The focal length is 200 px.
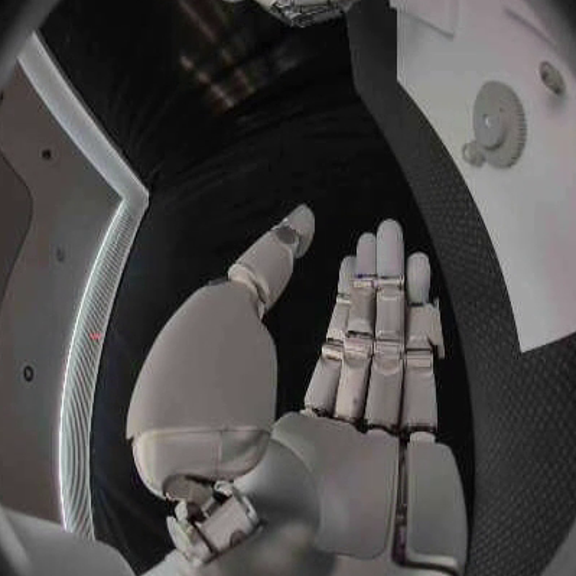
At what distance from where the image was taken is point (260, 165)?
43.22 inches

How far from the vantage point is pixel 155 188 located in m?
1.596

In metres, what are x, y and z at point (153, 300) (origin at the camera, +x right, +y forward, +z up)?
(-0.810, 1.025, -0.053)

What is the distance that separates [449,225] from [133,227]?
6.757 ft

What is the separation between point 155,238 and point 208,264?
0.689 meters

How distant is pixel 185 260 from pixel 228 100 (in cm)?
99.2

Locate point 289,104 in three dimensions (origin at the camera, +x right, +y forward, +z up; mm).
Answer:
(4, 1262, 1120)

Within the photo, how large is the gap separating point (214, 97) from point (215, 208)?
2.388 ft

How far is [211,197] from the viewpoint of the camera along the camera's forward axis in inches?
45.51

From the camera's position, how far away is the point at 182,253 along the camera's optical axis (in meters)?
1.064

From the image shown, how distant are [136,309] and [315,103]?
166.4cm

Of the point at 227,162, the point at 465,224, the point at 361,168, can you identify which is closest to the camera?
the point at 465,224

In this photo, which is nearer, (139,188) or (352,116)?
(352,116)

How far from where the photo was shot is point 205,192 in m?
1.199

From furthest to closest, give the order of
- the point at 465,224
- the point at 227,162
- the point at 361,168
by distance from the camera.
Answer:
the point at 227,162, the point at 361,168, the point at 465,224

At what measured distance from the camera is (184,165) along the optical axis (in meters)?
1.518

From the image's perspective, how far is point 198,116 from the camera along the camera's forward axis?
1217 millimetres

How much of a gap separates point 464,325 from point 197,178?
1.615 m

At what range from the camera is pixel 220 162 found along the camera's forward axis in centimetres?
127.8

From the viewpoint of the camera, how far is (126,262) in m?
1.344

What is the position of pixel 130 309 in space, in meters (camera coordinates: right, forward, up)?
(-1.083, 1.096, -0.104)

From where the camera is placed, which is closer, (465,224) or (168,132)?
(465,224)

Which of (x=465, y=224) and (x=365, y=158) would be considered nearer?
(x=465, y=224)
